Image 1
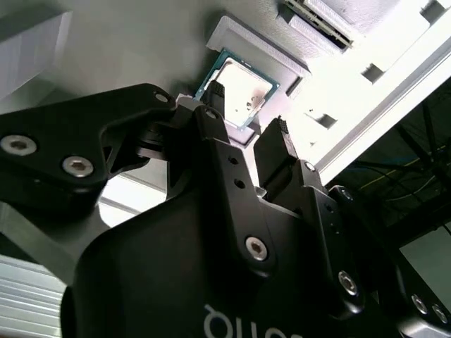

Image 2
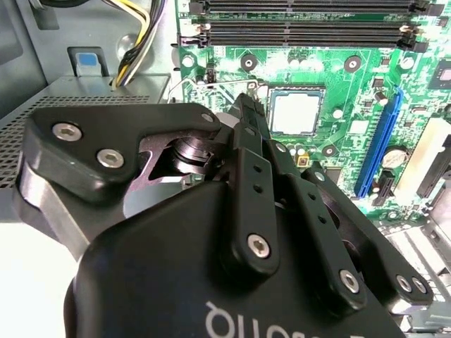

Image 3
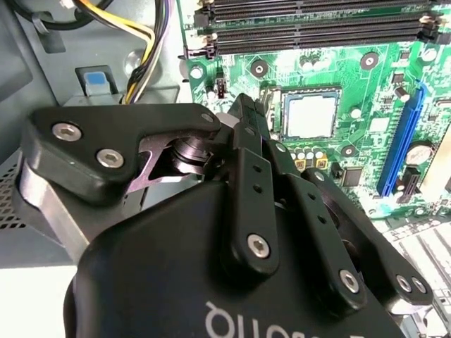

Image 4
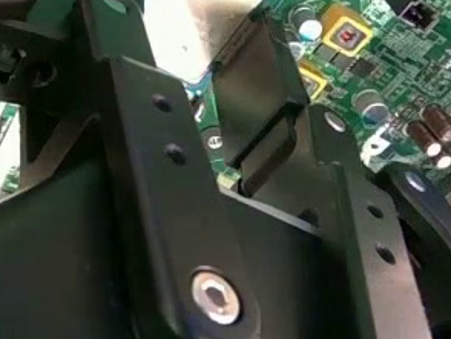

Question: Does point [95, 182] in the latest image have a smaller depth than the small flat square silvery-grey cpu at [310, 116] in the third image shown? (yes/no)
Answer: Yes.

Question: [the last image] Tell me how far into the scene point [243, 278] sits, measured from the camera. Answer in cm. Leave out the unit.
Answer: 7.3

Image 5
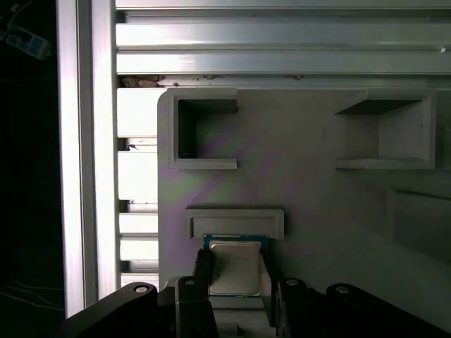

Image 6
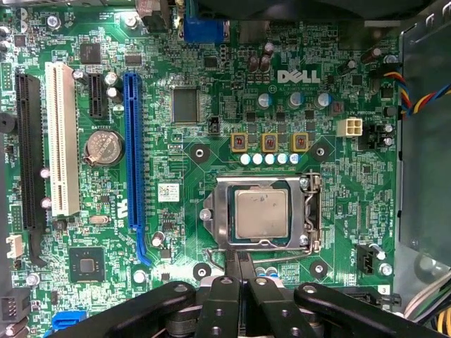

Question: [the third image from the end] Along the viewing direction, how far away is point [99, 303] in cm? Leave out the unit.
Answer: 6.8

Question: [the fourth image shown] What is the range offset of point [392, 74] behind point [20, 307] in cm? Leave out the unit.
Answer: 12.2

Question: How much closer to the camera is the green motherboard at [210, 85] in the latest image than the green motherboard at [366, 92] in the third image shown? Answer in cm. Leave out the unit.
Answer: 3.3

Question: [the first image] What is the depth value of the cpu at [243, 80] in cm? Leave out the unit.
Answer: 15.4

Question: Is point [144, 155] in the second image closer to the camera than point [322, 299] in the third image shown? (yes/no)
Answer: No.

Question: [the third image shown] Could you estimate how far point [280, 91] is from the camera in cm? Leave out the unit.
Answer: 20.3

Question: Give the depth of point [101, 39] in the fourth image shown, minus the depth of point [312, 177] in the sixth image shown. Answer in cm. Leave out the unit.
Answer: -7.4

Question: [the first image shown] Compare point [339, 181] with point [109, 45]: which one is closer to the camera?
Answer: point [109, 45]

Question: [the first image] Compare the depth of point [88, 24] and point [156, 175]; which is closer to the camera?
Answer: point [88, 24]

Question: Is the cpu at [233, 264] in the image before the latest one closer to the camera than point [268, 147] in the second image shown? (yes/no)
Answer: No.

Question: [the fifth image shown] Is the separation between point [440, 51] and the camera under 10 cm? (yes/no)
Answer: No.

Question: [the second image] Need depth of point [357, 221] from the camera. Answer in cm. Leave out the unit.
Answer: 11.1

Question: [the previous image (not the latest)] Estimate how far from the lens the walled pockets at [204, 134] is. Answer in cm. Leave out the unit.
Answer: 17.0

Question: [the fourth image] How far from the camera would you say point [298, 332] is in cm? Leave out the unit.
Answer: 8.2

